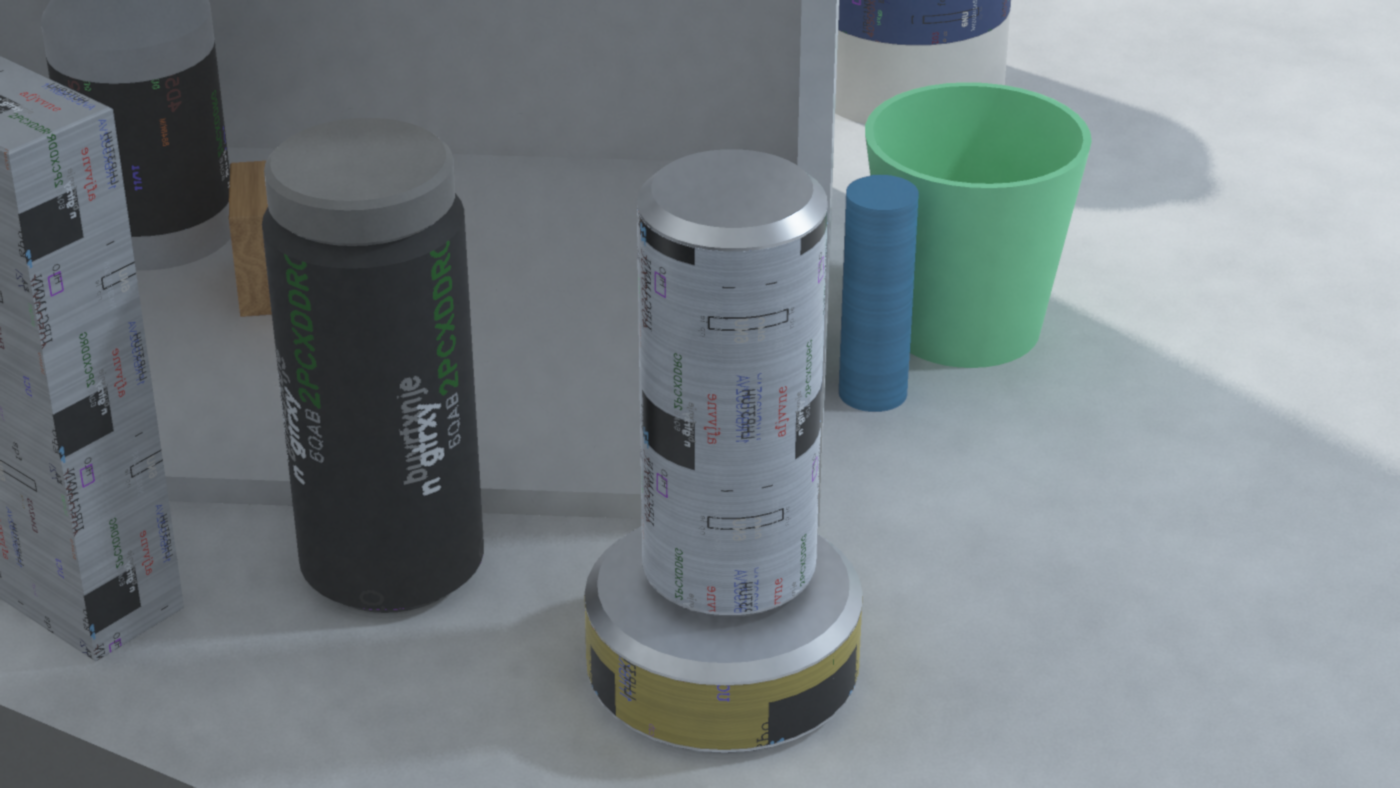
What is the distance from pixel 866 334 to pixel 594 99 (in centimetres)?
20.0

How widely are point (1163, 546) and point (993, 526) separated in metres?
0.057

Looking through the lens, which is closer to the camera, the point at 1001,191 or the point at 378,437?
the point at 378,437

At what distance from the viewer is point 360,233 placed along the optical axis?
2.391 feet

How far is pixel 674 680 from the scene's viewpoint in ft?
2.417

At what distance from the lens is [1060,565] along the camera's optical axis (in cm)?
83.2

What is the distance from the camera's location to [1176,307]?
3.173 ft

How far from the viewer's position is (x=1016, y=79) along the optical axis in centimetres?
112.9

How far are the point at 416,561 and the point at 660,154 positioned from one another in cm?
30.0

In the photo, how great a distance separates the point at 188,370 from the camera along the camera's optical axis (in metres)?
0.911

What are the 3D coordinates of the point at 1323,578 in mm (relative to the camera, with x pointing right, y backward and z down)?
(205, -826, 61)

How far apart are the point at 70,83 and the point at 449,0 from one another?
6.29 inches

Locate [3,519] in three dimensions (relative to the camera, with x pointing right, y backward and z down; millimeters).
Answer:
(-218, -789, 39)

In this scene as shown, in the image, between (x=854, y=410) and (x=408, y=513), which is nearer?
(x=408, y=513)

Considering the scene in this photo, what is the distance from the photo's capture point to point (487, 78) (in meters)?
1.028

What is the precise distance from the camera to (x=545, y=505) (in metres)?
0.852

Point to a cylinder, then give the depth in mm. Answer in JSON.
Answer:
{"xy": [877, 292], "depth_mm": 879}

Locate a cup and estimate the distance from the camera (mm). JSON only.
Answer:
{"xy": [981, 228], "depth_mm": 887}

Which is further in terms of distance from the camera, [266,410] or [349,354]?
[266,410]
